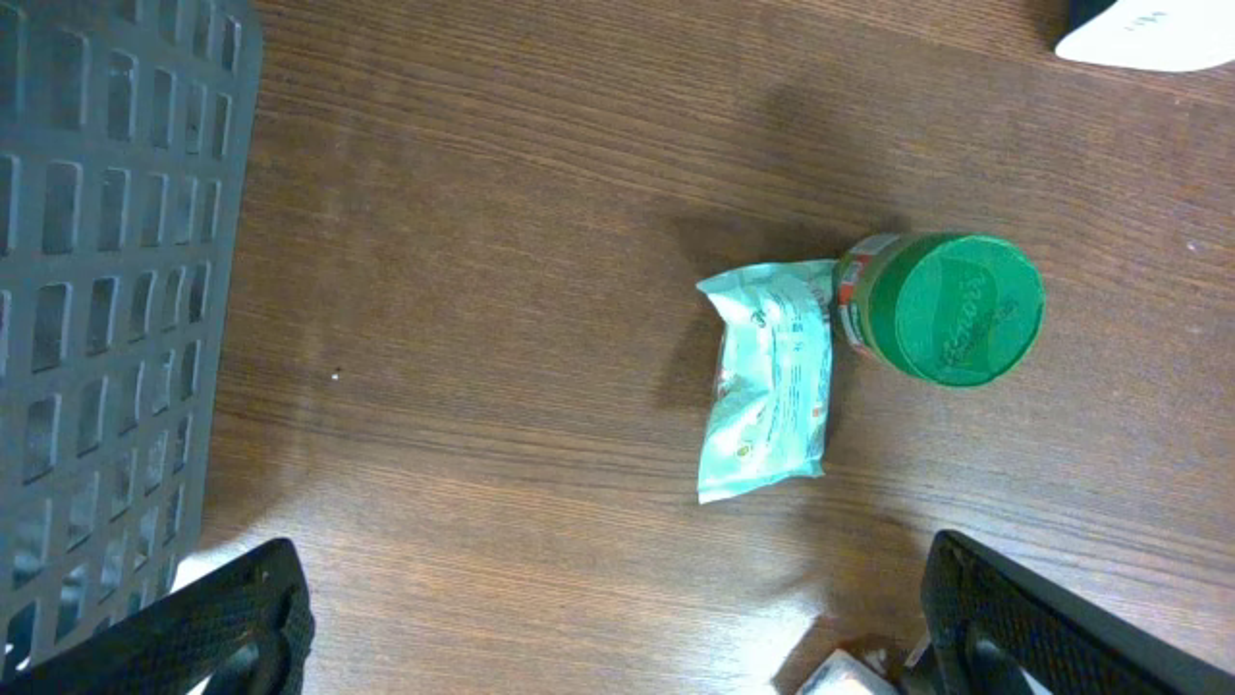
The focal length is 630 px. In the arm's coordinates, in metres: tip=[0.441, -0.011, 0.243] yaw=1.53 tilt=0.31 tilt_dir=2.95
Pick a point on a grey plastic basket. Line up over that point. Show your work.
Grey plastic basket: pixel (126, 70)
Going straight down, the gripper lands at: (595, 342)
Error right in the picture ≈ -0.164 m
Error up in the picture ≈ 0.109 m
Picture right, in the arm's axes = (cos(yaw), sin(yaw)) = (cos(1.53), sin(1.53)) = (0.041, 0.999)
Picture up, in the arm's axes = (-sin(yaw), cos(yaw)) = (-0.999, 0.041)
Move = error right * picture right + error up * picture up = -0.164 * (0.041, 0.999) + 0.109 * (-0.999, 0.041) = (-0.116, -0.159) m
New position = tip + move = (0.441, -0.011) + (-0.116, -0.159) = (0.325, -0.170) m
Length of the move = sqrt((-0.116)^2 + (-0.159)^2) = 0.197 m
Already lined up (within 0.02 m)? 0.197 >= 0.02, so no
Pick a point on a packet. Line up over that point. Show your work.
Packet: pixel (768, 298)
Going straight down, the gripper lands at: (595, 342)
Error right in the picture ≈ 0.081 m
Error up in the picture ≈ 0.028 m
Picture right, in the arm's axes = (cos(yaw), sin(yaw)) = (cos(1.53), sin(1.53)) = (0.041, 0.999)
Picture up, in the arm's axes = (-sin(yaw), cos(yaw)) = (-0.999, 0.041)
Move = error right * picture right + error up * picture up = 0.081 * (0.041, 0.999) + 0.028 * (-0.999, 0.041) = (-0.025, 0.082) m
New position = tip + move = (0.441, -0.011) + (-0.025, 0.082) = (0.416, 0.071) m
Length of the move = sqrt((-0.025)^2 + 0.082^2) = 0.086 m
Already lined up (within 0.02 m)? 0.086 >= 0.02, so no
